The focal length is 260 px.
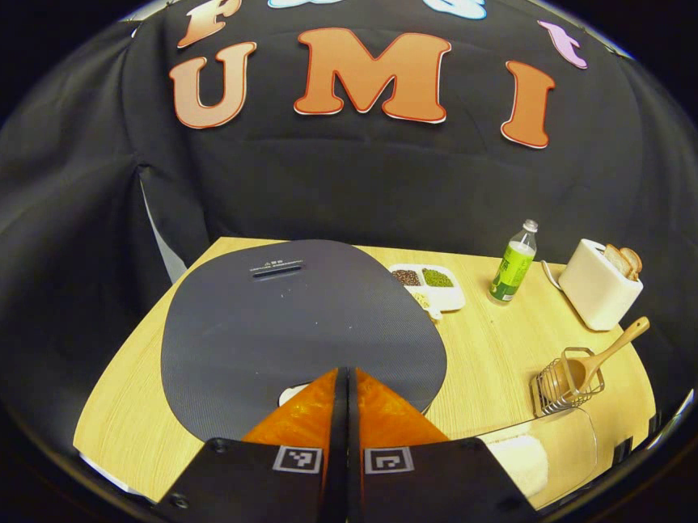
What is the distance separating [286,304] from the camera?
0.21 meters

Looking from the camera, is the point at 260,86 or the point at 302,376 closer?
the point at 302,376

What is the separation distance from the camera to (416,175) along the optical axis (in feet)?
1.96

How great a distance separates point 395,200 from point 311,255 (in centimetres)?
44.2

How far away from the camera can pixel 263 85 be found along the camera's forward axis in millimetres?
467

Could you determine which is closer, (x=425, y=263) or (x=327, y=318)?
(x=327, y=318)

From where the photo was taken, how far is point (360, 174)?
611mm

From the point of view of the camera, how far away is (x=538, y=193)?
1.841 feet

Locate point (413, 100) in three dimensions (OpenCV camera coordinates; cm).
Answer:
(15.0, -42.2, 47.4)

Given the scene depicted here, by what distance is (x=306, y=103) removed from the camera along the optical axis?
0.50 metres

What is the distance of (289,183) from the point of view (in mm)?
647

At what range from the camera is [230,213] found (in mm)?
737

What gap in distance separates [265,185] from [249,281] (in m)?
0.52

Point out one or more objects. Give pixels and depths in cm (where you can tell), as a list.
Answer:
- wooden spoon [607, 352]
- wire chopstick holder [552, 388]
- wooden table [498, 360]: 35.7 cm
- white toaster [599, 284]
- green bottle [513, 256]: 43.1 cm

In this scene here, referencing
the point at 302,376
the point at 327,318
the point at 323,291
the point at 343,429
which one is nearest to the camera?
the point at 343,429

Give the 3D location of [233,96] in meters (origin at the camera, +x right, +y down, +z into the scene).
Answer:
(-0.295, -0.488, 0.488)

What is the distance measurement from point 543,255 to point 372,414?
0.86 metres

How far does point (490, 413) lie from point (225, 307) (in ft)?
1.24
